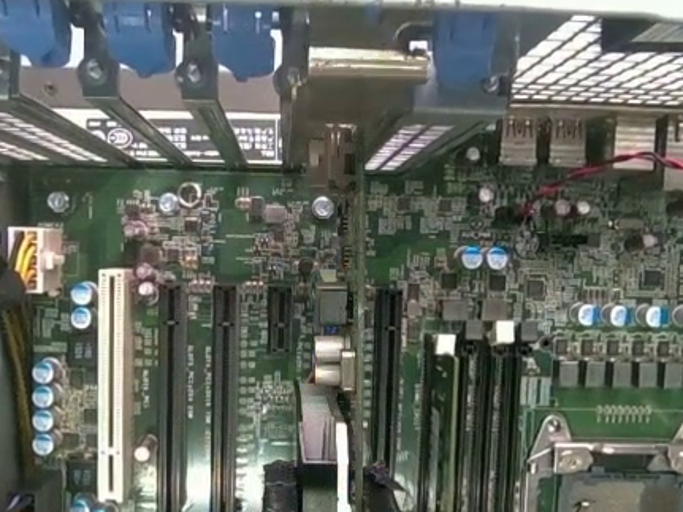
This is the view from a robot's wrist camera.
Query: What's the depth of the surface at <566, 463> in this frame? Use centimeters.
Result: 24.3 centimeters or so.
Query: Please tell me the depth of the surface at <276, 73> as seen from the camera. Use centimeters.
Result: 12.8 centimeters from the camera.
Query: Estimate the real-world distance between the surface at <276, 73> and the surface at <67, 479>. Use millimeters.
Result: About 182 millimeters apart.
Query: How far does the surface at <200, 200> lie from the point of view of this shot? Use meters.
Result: 0.235 meters.
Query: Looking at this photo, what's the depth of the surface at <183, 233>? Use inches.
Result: I'd estimate 9.2 inches.
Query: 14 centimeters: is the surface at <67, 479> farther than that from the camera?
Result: yep
